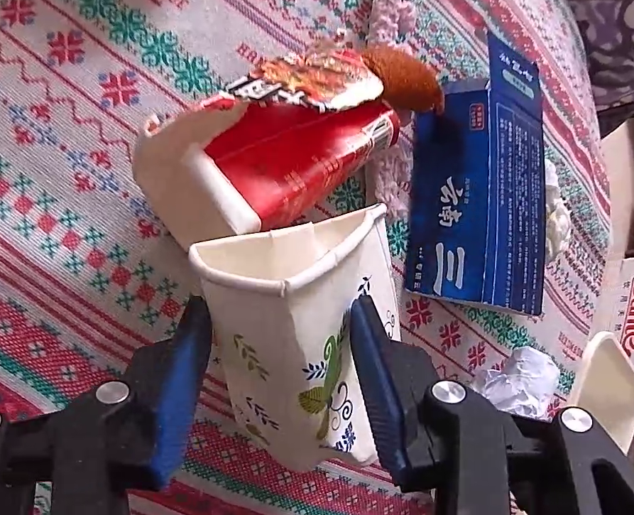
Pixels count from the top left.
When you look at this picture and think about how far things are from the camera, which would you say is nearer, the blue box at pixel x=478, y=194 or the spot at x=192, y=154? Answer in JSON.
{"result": "spot at x=192, y=154"}
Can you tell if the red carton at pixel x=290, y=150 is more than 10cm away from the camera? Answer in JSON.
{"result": true}
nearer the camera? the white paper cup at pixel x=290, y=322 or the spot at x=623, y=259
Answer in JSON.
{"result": "white paper cup at pixel x=290, y=322"}
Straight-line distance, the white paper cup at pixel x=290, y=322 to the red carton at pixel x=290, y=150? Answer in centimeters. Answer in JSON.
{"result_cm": 6.6}
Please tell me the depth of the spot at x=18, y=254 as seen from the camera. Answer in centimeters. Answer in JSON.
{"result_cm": 12.6}
